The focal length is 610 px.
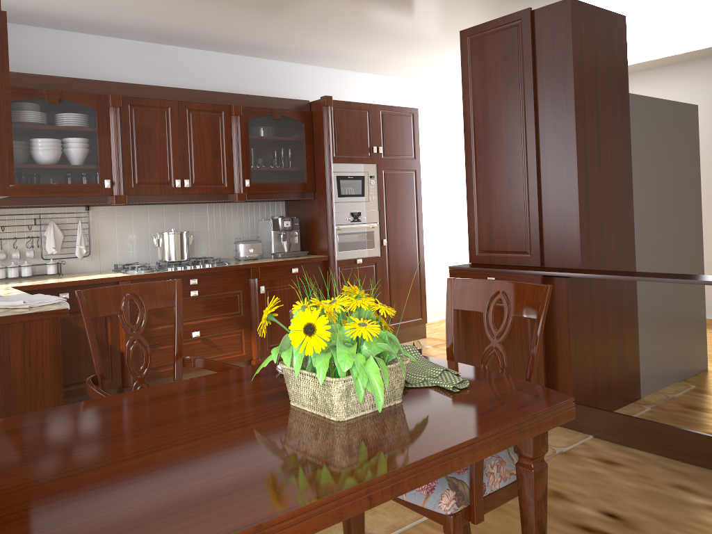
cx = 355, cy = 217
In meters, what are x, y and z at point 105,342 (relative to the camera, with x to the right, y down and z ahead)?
(-1.51, 0.75, 3.70)

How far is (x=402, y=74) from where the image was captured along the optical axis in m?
5.90

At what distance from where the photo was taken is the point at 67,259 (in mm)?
4115

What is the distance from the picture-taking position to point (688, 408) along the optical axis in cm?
335

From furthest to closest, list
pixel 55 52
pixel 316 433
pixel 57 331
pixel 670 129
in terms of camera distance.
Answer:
pixel 55 52 → pixel 670 129 → pixel 57 331 → pixel 316 433

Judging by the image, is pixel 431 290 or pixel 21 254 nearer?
pixel 21 254

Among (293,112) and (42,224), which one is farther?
(293,112)

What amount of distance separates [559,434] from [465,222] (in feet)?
12.3

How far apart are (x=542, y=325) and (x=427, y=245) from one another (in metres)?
4.75

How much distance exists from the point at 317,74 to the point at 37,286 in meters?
2.97

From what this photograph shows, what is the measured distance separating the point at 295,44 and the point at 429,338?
273 cm

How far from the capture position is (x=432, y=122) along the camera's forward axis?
20.8 ft

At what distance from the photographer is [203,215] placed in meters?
4.74

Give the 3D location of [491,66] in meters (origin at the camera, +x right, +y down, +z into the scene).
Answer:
(0.78, -0.87, 3.52)

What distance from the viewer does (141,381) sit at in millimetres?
1940

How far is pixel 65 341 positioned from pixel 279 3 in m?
2.38

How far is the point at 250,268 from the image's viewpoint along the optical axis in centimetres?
429

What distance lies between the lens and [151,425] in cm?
116

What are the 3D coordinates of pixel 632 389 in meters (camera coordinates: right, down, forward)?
(1.55, 0.96, 3.46)

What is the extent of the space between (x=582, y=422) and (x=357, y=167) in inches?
104

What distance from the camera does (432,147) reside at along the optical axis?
632 centimetres

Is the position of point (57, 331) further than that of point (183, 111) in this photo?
No

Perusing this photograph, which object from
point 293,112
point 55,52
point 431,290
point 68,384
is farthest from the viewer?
point 431,290
